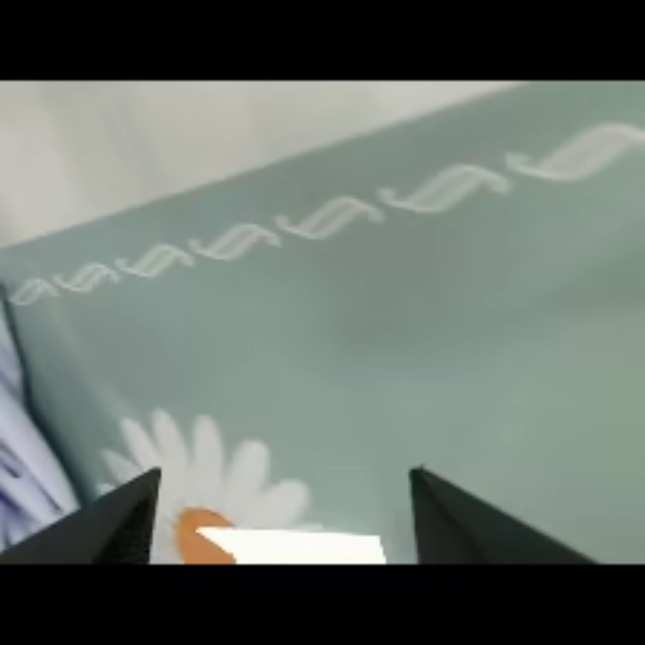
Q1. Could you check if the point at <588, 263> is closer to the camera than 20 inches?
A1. yes

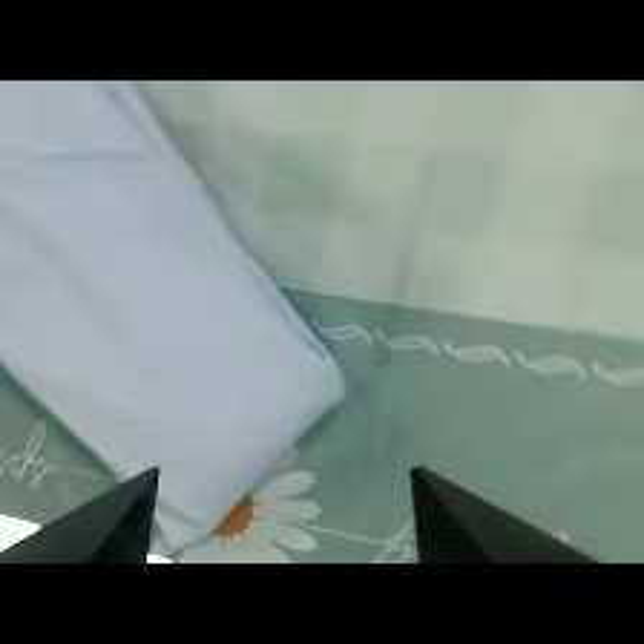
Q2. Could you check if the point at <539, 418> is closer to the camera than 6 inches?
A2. no

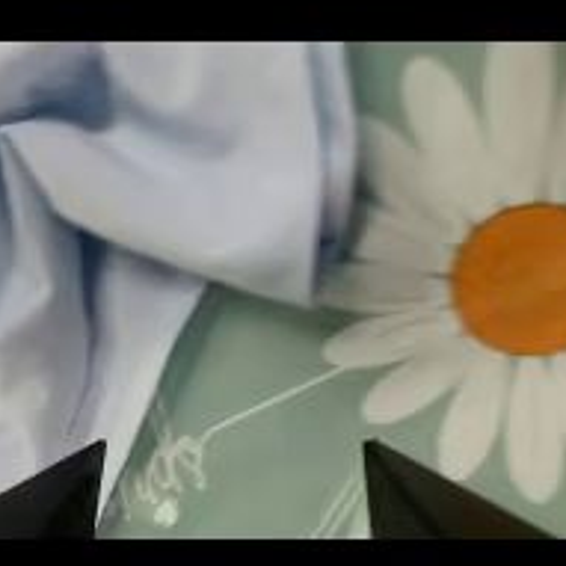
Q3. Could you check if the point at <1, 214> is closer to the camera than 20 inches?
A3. yes

